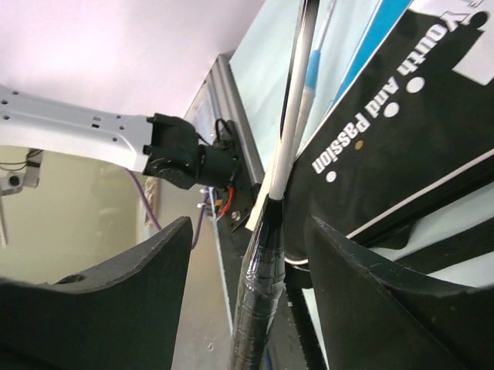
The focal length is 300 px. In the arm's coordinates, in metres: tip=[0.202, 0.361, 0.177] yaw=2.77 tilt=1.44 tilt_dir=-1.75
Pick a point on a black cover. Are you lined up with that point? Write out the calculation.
Black cover: pixel (407, 153)
Going straight down, the gripper lands at: (413, 258)
Error right in the image ≈ 0.028 m
Error up in the image ≈ 0.069 m
Image right, in the arm's axes = (cos(yaw), sin(yaw)) = (cos(2.77), sin(2.77)) = (-0.932, 0.363)
Image up, in the arm's axes = (-sin(yaw), cos(yaw)) = (-0.363, -0.932)
Move = error right × image right + error up × image up = 0.028 × (-0.932, 0.363) + 0.069 × (-0.363, -0.932) = (-0.051, -0.054) m
New position = tip + move = (0.202, 0.361) + (-0.051, -0.054) = (0.151, 0.307) m
Distance to move = √((-0.051)² + (-0.054)²) = 0.074 m
Lined up (within 0.02 m)? 0.074 ≥ 0.02, so no
